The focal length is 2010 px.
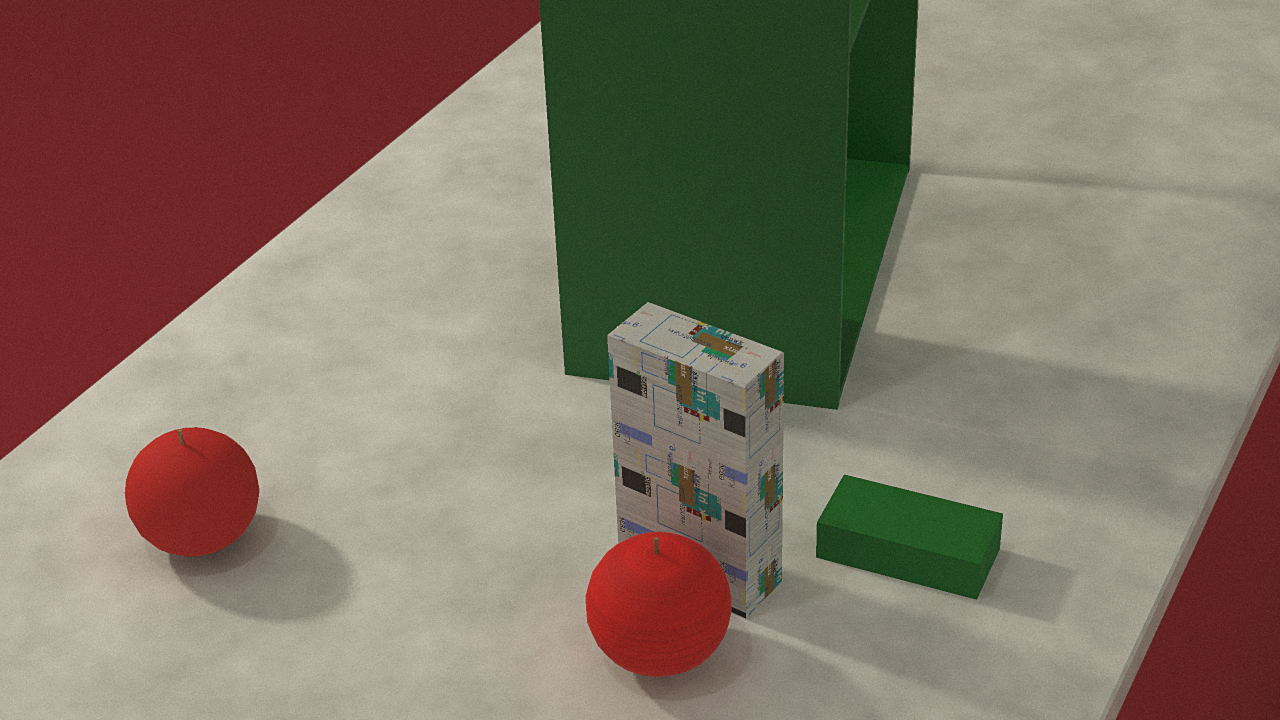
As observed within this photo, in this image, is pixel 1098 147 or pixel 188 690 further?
pixel 1098 147

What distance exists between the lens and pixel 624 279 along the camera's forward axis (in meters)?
1.26

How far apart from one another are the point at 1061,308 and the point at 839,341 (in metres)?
0.20

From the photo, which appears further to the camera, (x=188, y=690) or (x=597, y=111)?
(x=597, y=111)

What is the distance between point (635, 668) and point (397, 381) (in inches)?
13.20

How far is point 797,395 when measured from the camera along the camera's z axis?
128.2 cm

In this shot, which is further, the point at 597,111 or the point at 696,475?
the point at 597,111

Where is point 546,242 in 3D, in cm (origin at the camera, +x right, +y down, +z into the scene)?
(-6.8, -8.5, 145.4)

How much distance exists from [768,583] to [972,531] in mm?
120

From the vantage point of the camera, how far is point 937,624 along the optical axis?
1.12m

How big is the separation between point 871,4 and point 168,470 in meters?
0.62

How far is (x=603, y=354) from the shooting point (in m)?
1.30

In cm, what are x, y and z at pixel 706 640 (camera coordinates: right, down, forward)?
(3.5, 14.8, 106.1)

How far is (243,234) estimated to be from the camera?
2.76m

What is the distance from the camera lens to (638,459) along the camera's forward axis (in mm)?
1112

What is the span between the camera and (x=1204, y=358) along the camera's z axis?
1312 mm

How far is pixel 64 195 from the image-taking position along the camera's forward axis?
2864 millimetres
